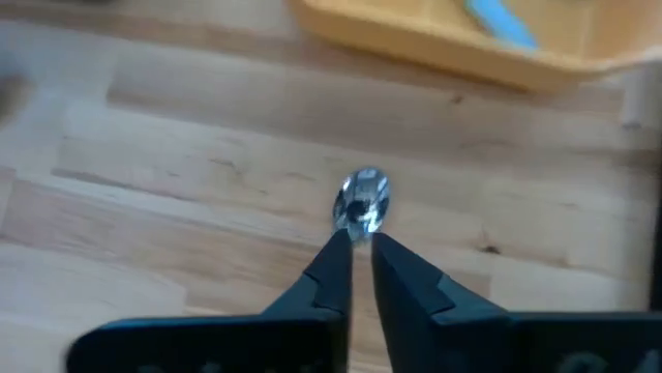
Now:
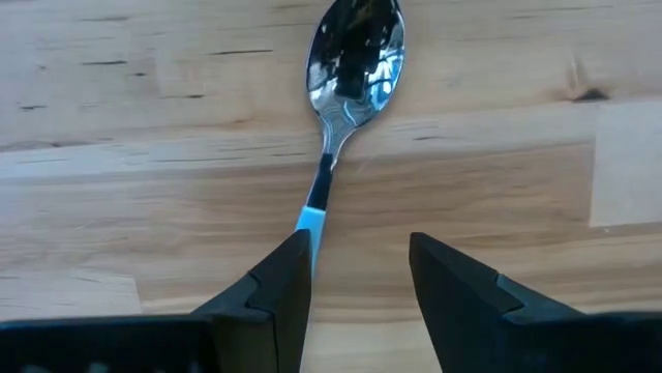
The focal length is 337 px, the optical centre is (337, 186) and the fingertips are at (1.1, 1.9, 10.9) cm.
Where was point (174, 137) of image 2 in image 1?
[244, 211]
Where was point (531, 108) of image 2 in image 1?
[455, 247]
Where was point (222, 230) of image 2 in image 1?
[253, 274]
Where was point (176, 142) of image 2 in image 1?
[244, 214]
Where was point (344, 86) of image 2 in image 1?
[350, 216]
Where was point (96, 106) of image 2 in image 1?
[208, 183]
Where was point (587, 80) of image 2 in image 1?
[488, 240]
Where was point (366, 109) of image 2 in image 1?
[361, 231]
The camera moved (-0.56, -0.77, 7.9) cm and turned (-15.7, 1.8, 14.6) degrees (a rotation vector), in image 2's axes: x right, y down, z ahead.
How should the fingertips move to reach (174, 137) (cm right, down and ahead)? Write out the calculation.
Match in image 1: (244, 211)
Lens distortion: small
With the camera's turn undone = (244, 211) rotated by (15.7, -1.8, -14.6) degrees = (229, 143)
Parallax in x = 229 − 174 = 55 px
Pixels from centre = 229 − 337 = -108 px
Depth = (focal length × move right − pixels from centre × move ahead) / parallax = (337 × (-0.56) − (-108) × 7.9) / 55 = (-188.72 − (-853.2)) / 55 = 664.48 / 55 = 12.1 cm
Right of the camera = (x − centre x) × depth / focal length = (174 − 337) × 12.1 / 337 = -5.9 cm
Down from the camera = (y − centre y) × depth / focal length = (137 − 186) × 12.1 / 337 = -1.8 cm
Offset = (right, down, depth) − fingertips = (-5.9, -1.8, 12.1) − (1.1, 1.9, 10.9) = (-7.0, -3.7, 1.2) cm
Would the fingertips close on that exact spot? no
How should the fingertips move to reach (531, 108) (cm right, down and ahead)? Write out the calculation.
Match in image 1: (455, 247)
Lens distortion: small
With the camera's turn undone = (455, 247) rotated by (15.7, -1.8, -14.6) degrees = (443, 125)
Parallax in x = 443 − 531 = -88 px
Pixels from centre = 443 − 337 = 106 px
Depth = (focal length × move right − pixels from centre × move ahead) / parallax = (337 × (-0.56) − 106 × 7.9) / (-88) = (-188.72 − 837.4) / (-88) = -1026.12 / (-88) = 11.7 cm
Right of the camera = (x − centre x) × depth / focal length = (531 − 337) × 11.7 / 337 = 6.7 cm
Down from the camera = (y − centre y) × depth / focal length = (108 − 186) × 11.7 / 337 = -2.7 cm
Offset = (right, down, depth) − fingertips = (6.7, -2.7, 11.7) − (1.1, 1.9, 10.9) = (5.6, -4.6, 0.8) cm
Would the fingertips close on that exact spot? no
